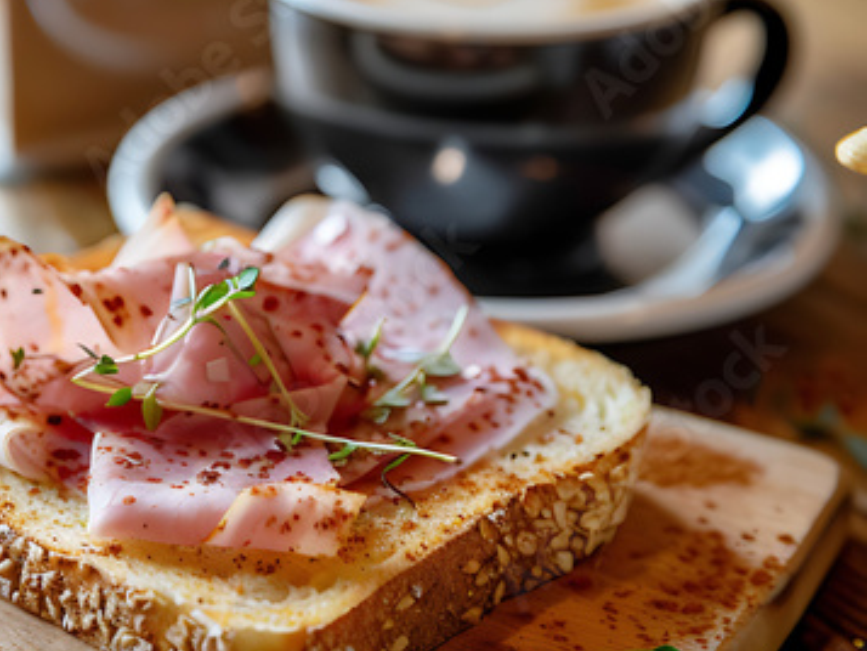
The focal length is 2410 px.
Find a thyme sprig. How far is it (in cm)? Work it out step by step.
Pixel: (261, 358)
Edges: (86, 348), (455, 460)
Size in the image = √((455 - 86)² + (460 - 348)²) = 386 px
Real size ≈ 6.2 cm
Depth = focal length · real size / size in the image = 2410 · 6.2 / 386 = 38.7 cm
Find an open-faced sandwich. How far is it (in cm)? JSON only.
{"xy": [241, 453], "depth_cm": 38.4}
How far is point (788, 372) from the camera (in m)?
0.475
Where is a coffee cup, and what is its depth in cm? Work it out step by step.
Pixel: (506, 52)
Edges: (273, 32), (783, 71)
Size in the image = √((783 - 273)² + (71 - 32)²) = 511 px
Real size ≈ 10.6 cm
Depth = focal length · real size / size in the image = 2410 · 10.6 / 511 = 50.0 cm
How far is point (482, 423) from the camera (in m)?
0.400
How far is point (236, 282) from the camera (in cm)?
38.9
